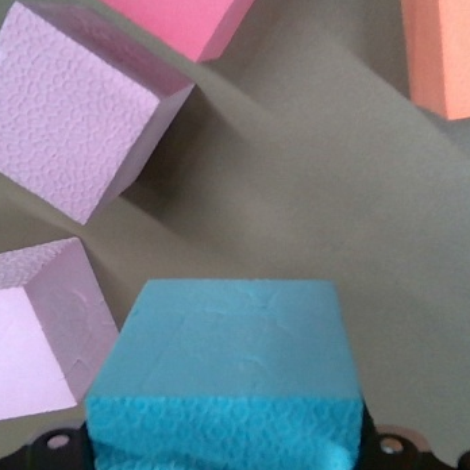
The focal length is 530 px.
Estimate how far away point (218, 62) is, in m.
0.24
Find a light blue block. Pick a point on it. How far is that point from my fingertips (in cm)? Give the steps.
Where the fingertips would meet: at (237, 411), depth ~ 16.4 cm
Light blue block: at (226, 397), depth ~ 11.2 cm
Forward = object depth - fingertip depth = 11.2 - 16.4 = -5.2 cm
Right of the fingertips ~ 0.1 cm
Down from the fingertips ~ -2.3 cm
Straight-line distance = sqrt(forward**2 + right**2 + down**2) = sqrt((-5.2)**2 + 0.1**2 + (-2.3)**2) = 5.7 cm
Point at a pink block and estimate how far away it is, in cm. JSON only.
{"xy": [15, 335], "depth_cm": 22.7}
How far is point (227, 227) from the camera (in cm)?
26.8
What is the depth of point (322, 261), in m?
0.27
